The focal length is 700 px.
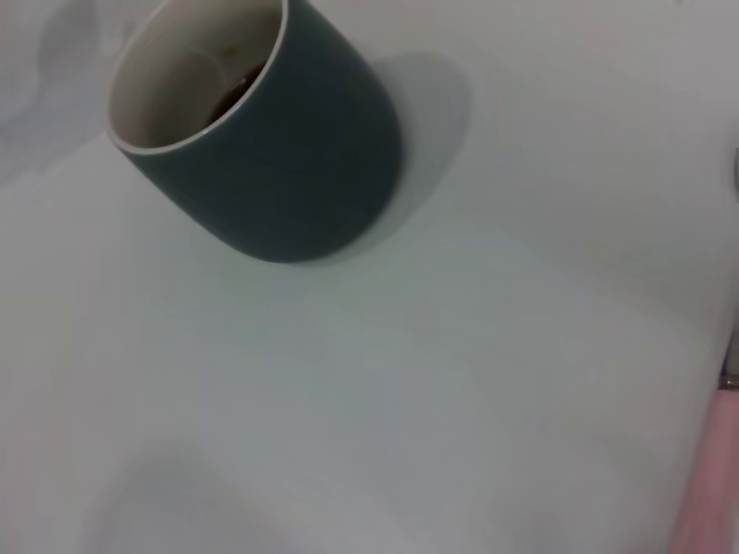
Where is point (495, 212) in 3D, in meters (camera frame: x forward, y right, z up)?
(0.261, 0.044, 0.025)

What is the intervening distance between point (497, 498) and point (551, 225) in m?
0.10

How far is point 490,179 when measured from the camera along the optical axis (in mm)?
268

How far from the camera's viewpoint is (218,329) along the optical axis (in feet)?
1.00

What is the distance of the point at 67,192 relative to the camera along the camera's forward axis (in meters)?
0.40

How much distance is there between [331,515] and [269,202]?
4.43 inches

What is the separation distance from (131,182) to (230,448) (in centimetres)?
17.0

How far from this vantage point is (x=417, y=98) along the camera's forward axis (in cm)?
30.2

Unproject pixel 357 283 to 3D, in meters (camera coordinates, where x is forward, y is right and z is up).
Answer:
(0.279, -0.008, -0.002)

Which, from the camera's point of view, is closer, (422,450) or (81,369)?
(422,450)

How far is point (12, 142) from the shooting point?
450mm

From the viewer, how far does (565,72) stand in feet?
0.89

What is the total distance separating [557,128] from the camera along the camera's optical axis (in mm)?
263

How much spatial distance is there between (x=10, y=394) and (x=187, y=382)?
0.377 feet

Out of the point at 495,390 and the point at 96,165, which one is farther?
the point at 96,165

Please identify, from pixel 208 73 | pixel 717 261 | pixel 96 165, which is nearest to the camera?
pixel 717 261

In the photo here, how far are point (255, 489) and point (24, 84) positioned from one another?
351 mm

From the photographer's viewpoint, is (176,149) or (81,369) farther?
(81,369)

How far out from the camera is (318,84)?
0.24 m

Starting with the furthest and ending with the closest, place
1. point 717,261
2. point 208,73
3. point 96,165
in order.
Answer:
point 96,165 > point 208,73 > point 717,261

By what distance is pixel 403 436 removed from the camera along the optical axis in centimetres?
24.4

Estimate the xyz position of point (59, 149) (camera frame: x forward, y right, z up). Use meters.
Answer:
(0.420, -0.189, 0.077)

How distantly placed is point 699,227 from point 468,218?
0.262 feet
